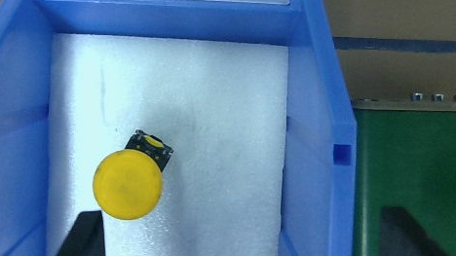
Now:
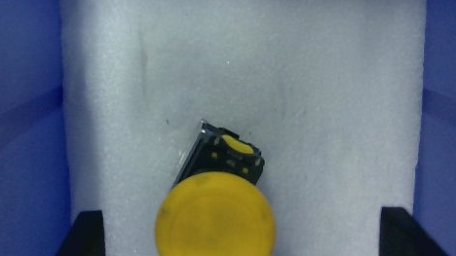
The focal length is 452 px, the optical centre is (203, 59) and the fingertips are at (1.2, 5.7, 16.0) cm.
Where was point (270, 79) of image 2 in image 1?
[185, 104]
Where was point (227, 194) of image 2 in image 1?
[134, 161]
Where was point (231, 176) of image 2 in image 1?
[138, 152]
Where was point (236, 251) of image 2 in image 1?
[137, 194]
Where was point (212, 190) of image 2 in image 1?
[126, 158]
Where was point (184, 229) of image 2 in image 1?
[108, 180]
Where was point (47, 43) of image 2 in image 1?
[42, 74]
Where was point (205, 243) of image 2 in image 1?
[119, 189]
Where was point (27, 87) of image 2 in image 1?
[27, 99]
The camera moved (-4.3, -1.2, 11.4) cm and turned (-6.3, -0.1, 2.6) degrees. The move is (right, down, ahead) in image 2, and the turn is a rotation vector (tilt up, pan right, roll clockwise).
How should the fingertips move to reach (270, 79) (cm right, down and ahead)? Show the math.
In image 1: (185, 104)
Lens distortion: small
With the camera's turn undone = (185, 104) rotated by (6.3, 0.1, -2.6) degrees = (187, 55)
Shift in x = 187 - 270 = -83 px
Pixels from centre = 187 - 203 = -16 px
Depth = (focal length × move right - pixels from centre × move ahead) / shift = (452 × (-4.3) - (-16) × 11.4) / (-83) = (-1943.6 - (-182.4)) / (-83) = -1761.2 / (-83) = 21.2 cm
Right of the camera = (x - centre x) × depth / focal length = (270 - 203) × 21.2 / 452 = 3.1 cm
Down from the camera = (y - centre y) × depth / focal length = (79 - 59) × 21.2 / 452 = 0.9 cm
Offset = (right, down, depth) - fingertips = (3.1, 0.9, 21.2) - (1.2, 5.7, 16.0) = (1.9, -4.8, 5.2) cm
If I closed now, would that point be between the fingertips? no
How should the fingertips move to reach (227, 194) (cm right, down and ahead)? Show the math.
In image 1: (134, 161)
Lens distortion: small
With the camera's turn undone = (134, 161) rotated by (6.3, 0.1, -2.6) degrees = (140, 113)
Shift in x = 140 - 227 = -87 px
Pixels from centre = 140 - 203 = -63 px
Depth = (focal length × move right - pixels from centre × move ahead) / shift = (452 × (-4.3) - (-63) × 11.4) / (-87) = (-1943.6 - (-718.2)) / (-87) = -1225.4 / (-87) = 14.1 cm
Right of the camera = (x - centre x) × depth / focal length = (227 - 203) × 14.1 / 452 = 0.7 cm
Down from the camera = (y - centre y) × depth / focal length = (194 - 59) × 14.1 / 452 = 4.2 cm
Offset = (right, down, depth) - fingertips = (0.7, 4.2, 14.1) - (1.2, 5.7, 16.0) = (-0.5, -1.5, -1.9) cm
If I closed now, would that point be between the fingertips? maybe
